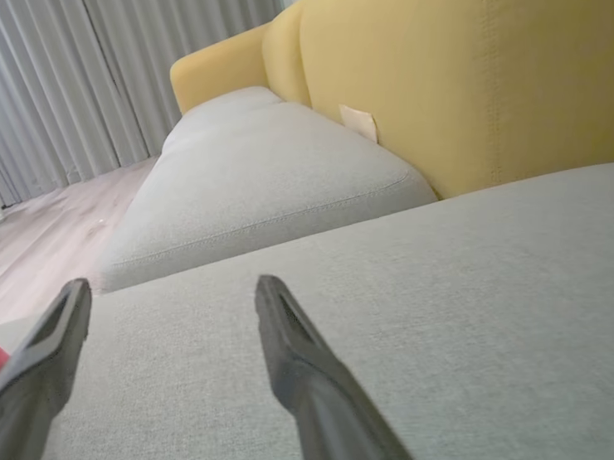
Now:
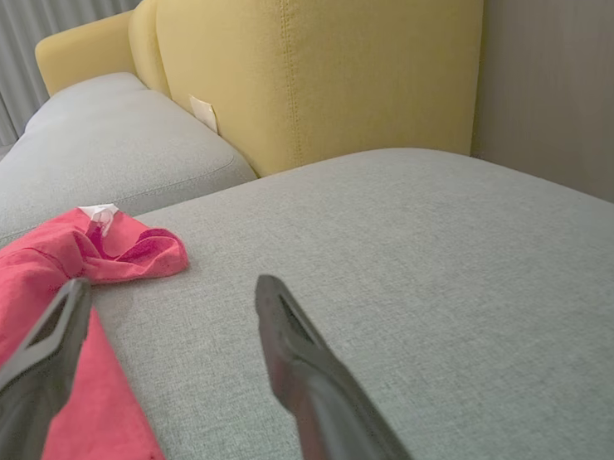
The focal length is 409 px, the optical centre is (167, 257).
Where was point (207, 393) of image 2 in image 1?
[473, 456]
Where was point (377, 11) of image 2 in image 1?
[608, 0]
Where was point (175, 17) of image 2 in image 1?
[326, 26]
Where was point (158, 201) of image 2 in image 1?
[322, 220]
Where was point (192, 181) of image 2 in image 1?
[360, 198]
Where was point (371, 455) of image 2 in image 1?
on the gripper
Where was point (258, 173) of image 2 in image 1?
[437, 190]
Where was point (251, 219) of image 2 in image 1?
[470, 245]
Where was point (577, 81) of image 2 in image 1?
out of view
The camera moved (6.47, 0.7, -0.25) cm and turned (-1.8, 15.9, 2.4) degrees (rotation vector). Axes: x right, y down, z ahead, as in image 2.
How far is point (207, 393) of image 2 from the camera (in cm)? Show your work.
Same point in image 1: (473, 456)
Lens distortion: too large to triangulate
Estimated depth ~ 21.4 cm
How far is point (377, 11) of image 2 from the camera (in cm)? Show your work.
Same point in image 1: (608, 0)
Lens distortion: too large to triangulate
Estimated depth ~ 50.1 cm
